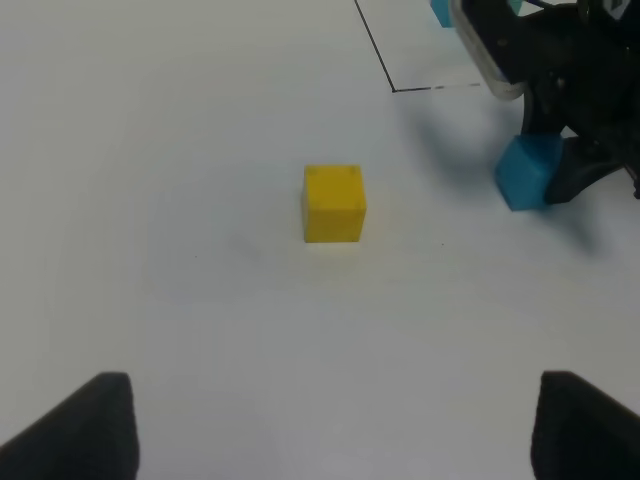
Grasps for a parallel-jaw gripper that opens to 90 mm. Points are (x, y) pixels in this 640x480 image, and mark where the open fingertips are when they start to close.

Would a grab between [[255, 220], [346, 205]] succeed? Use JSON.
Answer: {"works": false, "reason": "finger_hits_object"}

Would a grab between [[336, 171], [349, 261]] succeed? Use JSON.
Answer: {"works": true}

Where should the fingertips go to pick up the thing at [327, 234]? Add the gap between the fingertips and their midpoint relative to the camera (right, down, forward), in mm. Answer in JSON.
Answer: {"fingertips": [[287, 213], [374, 214]], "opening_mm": 64, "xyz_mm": [4, -22, 444]}

